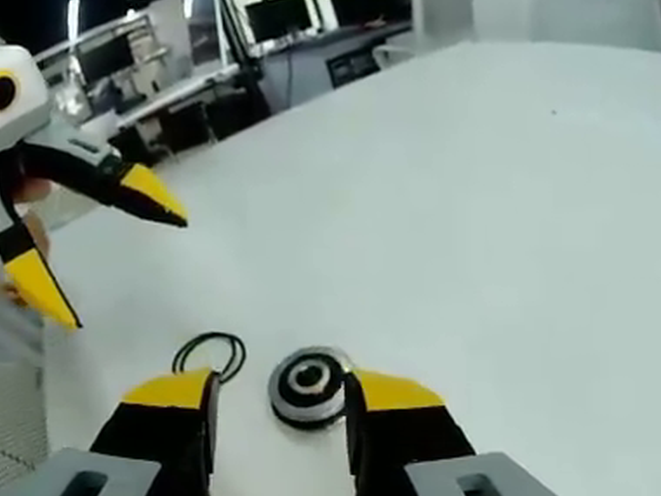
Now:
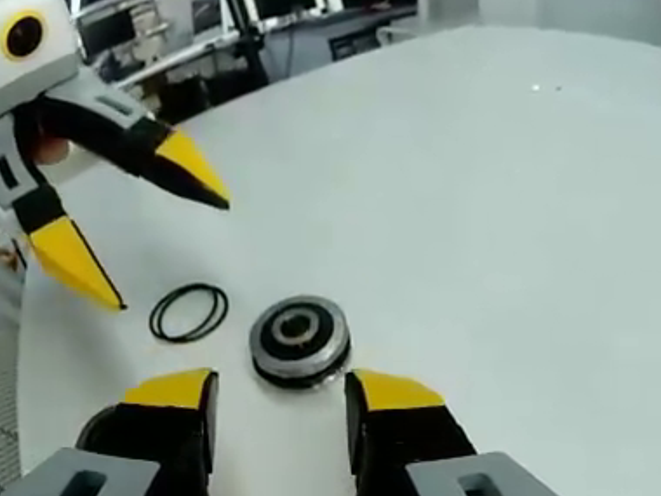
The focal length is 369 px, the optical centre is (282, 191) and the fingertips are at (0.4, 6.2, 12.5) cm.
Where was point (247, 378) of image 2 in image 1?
[267, 420]
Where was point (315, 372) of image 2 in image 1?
[328, 416]
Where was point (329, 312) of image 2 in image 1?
[338, 361]
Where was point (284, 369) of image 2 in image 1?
[301, 415]
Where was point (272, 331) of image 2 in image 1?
[288, 381]
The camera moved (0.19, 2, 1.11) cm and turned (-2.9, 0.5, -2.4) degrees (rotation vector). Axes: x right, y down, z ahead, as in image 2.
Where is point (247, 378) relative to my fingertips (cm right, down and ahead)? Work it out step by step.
Same point in image 1: (267, 420)
Lens distortion: too large to triangulate
Depth ~ 14.9 cm
Right of the camera ~ -1.5 cm
Down from the camera ~ 8.4 cm
Offset = (right, down, depth) - fingertips = (-1.5, 8.4, 14.9) - (0.4, 6.2, 12.5) = (-1.9, 2.2, 2.4) cm
If I closed now, would that point be between the fingertips? no
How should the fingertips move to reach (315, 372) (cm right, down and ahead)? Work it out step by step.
Same point in image 1: (328, 416)
Lens distortion: too large to triangulate
Depth ~ 13.0 cm
Right of the camera ~ 1.3 cm
Down from the camera ~ 7.0 cm
Offset = (right, down, depth) - fingertips = (1.3, 7.0, 13.0) - (0.4, 6.2, 12.5) = (0.9, 0.8, 0.5) cm
If I closed now, would that point be between the fingertips? yes
